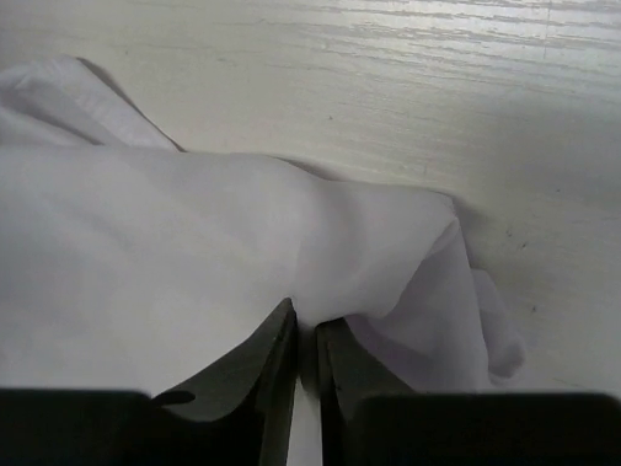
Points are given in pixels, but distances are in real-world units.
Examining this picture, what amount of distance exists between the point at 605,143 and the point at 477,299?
62 mm

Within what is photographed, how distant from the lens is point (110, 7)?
0.19m

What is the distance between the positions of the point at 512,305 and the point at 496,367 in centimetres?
2.3

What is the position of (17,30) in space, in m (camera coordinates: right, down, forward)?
(-0.124, -0.086, 0.212)

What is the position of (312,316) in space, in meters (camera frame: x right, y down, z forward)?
(0.001, 0.024, 0.137)

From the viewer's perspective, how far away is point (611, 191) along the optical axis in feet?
0.48

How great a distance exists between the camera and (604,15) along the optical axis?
135 millimetres

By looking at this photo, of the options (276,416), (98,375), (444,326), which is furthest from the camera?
(98,375)

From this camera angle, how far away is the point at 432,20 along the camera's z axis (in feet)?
0.50

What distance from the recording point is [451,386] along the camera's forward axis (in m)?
0.16

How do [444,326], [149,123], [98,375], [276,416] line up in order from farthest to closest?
[98,375]
[149,123]
[444,326]
[276,416]

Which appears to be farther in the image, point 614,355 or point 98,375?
point 98,375

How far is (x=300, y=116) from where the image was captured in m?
0.18

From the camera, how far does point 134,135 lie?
0.20 meters

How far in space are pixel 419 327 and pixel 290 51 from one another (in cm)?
10.5

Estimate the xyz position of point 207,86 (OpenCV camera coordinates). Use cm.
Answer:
(-3.9, -5.5, 18.6)

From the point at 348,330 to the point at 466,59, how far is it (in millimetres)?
94

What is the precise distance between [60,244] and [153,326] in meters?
0.05

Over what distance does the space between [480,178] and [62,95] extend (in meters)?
0.17

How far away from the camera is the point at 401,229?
0.15 metres

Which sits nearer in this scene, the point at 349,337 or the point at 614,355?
the point at 349,337

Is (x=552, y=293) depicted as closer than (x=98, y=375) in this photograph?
Yes

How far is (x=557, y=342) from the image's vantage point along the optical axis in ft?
0.53
